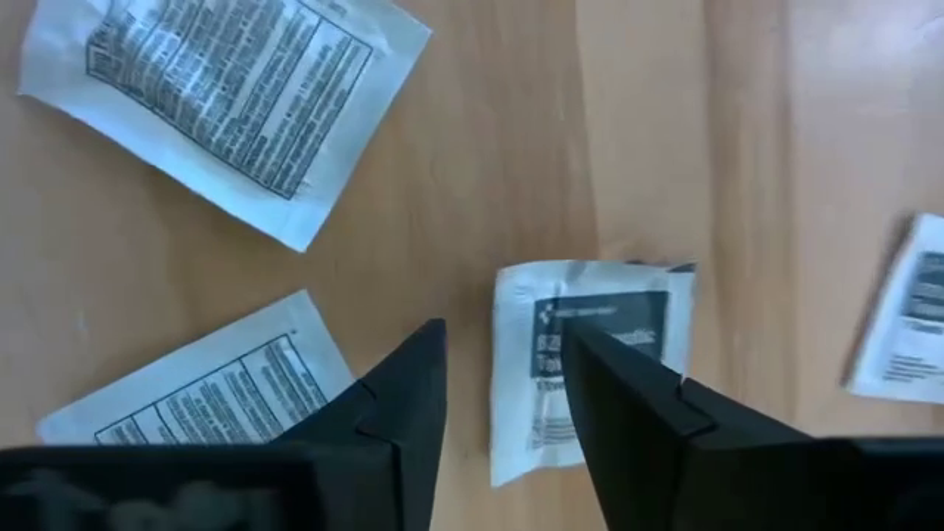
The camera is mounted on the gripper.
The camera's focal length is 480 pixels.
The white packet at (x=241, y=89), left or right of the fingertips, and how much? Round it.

Roughly 5 cm to the left.

